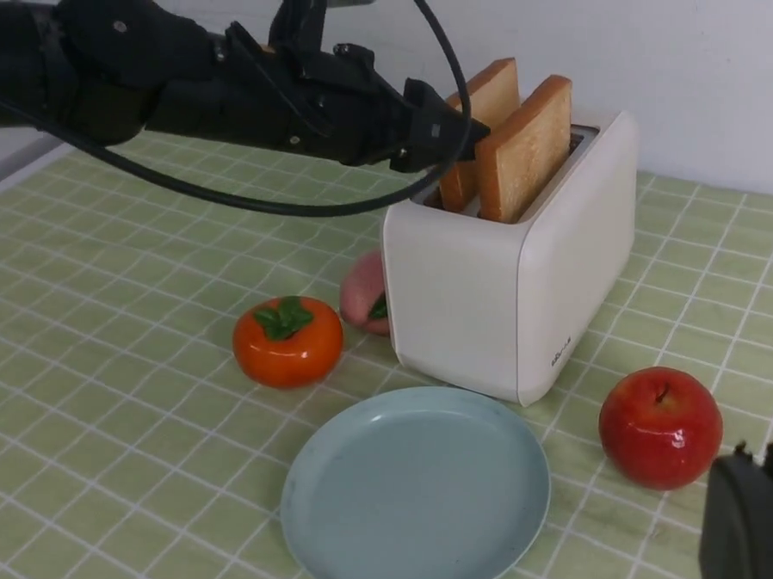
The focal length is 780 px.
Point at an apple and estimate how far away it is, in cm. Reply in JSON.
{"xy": [659, 411], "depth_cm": 50.8}
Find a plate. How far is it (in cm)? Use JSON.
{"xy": [418, 480], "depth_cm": 56.4}
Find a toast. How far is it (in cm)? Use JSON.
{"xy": [522, 151], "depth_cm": 52.3}
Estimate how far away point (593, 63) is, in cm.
80.8
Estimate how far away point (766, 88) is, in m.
0.74
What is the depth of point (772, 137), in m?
0.77
